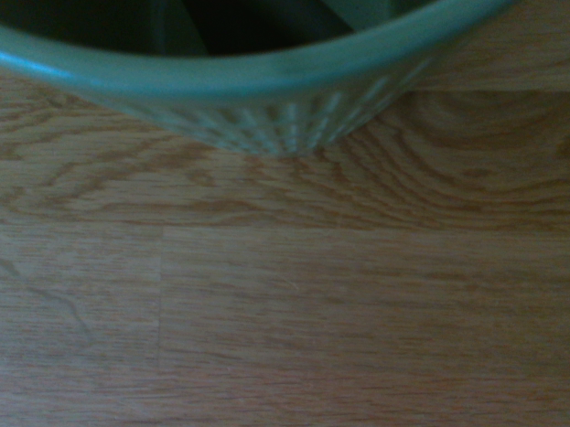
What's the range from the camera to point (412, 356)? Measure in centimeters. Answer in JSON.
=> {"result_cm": 20.4}
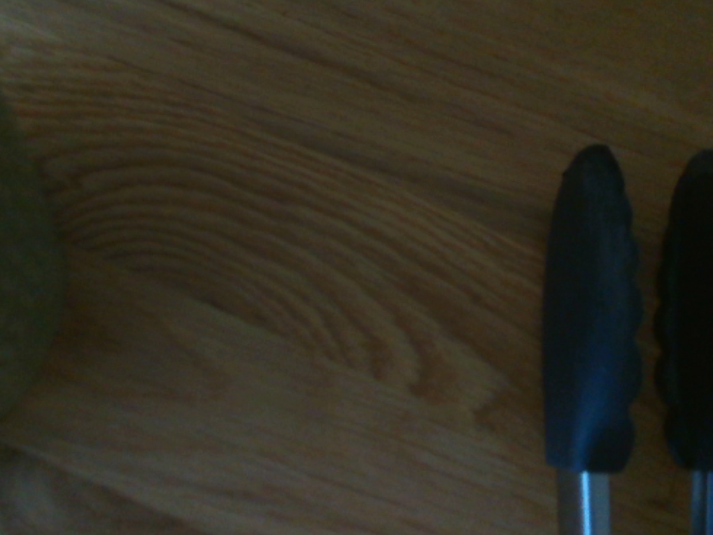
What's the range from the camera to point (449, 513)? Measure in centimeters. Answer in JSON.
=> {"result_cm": 23.5}
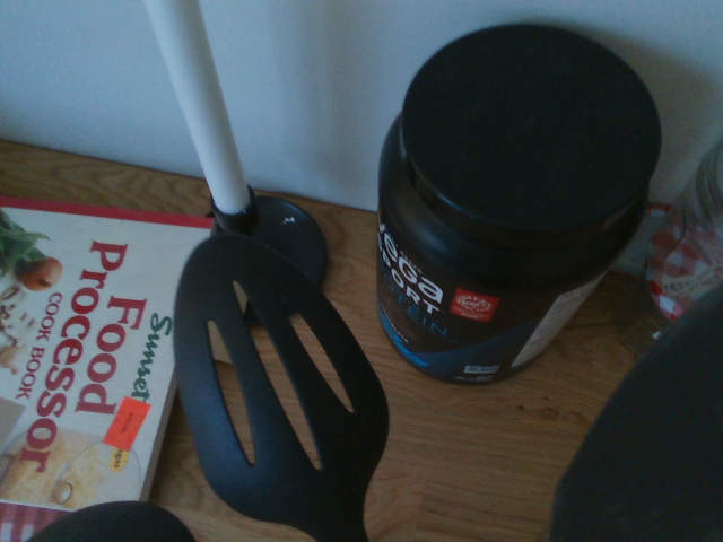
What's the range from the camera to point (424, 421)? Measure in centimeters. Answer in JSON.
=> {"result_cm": 46.9}
